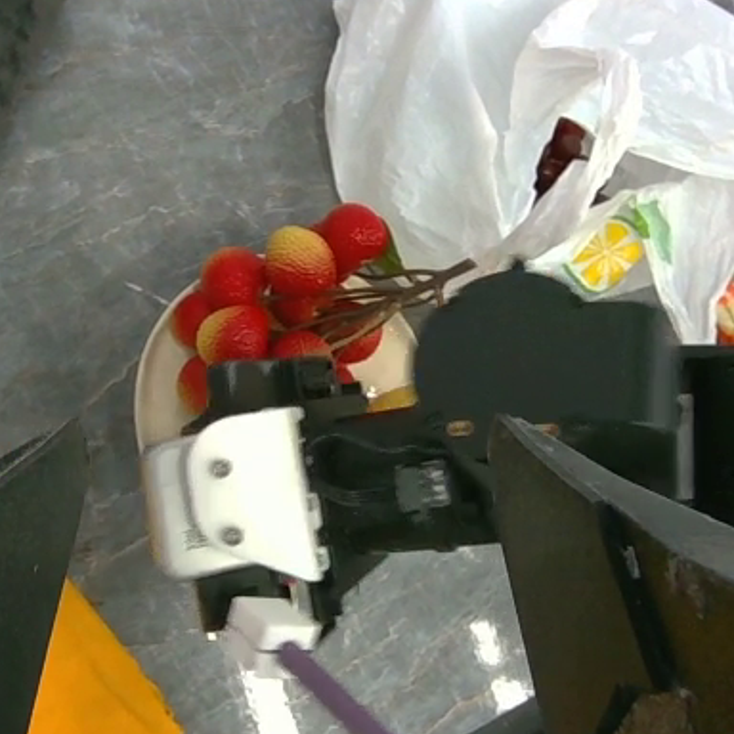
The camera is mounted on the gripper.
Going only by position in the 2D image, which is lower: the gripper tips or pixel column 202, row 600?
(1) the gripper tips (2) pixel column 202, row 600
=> 2
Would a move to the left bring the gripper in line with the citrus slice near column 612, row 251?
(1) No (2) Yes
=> 1
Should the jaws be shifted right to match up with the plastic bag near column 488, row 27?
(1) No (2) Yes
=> 2
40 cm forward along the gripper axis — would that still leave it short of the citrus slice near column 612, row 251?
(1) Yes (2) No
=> 2
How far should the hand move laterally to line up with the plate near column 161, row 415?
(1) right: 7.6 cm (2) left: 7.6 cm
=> 2
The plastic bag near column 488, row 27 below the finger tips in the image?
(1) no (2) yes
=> 1
